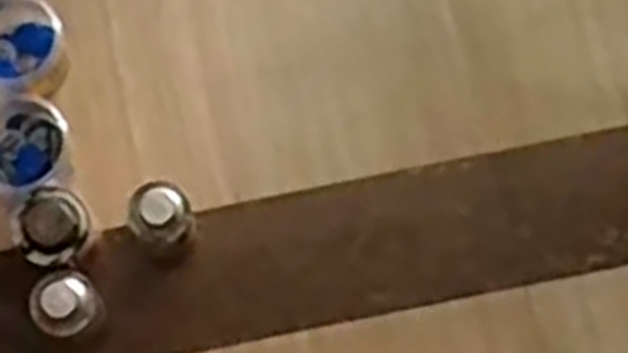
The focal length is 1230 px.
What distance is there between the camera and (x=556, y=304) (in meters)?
1.38

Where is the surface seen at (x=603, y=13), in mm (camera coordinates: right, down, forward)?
(342, -194, 1489)

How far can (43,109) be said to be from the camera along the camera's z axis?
134.7cm

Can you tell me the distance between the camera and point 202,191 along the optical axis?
140.0 centimetres

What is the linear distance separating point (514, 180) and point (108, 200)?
1.509ft

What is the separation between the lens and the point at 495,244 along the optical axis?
4.539 ft

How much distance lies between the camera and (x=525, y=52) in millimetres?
1462

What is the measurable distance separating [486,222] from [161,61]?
0.41m

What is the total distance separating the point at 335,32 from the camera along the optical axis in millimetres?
1438

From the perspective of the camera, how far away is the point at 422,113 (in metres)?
1.42

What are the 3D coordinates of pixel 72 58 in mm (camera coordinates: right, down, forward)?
(-280, -137, 1412)

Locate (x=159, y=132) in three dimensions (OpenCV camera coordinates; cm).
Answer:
(-17.8, -5.1, 141.2)

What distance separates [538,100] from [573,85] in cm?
4.9

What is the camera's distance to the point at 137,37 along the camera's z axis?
1.43 meters

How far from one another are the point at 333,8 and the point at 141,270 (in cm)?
37.9

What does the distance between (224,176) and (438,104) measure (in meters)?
0.26

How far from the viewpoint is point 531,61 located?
1459 mm

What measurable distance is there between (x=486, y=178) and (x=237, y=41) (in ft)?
1.07
